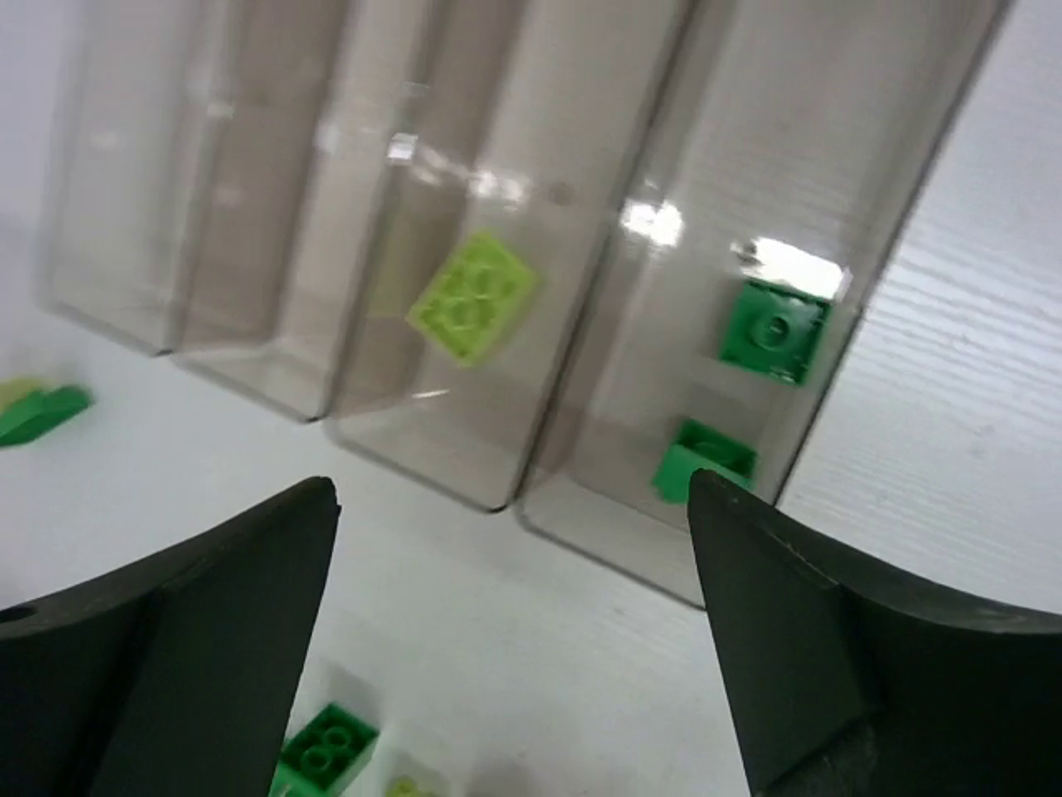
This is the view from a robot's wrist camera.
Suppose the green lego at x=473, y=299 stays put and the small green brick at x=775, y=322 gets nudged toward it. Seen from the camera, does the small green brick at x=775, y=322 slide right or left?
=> Left
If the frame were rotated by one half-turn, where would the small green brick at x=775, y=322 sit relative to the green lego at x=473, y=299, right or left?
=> Left
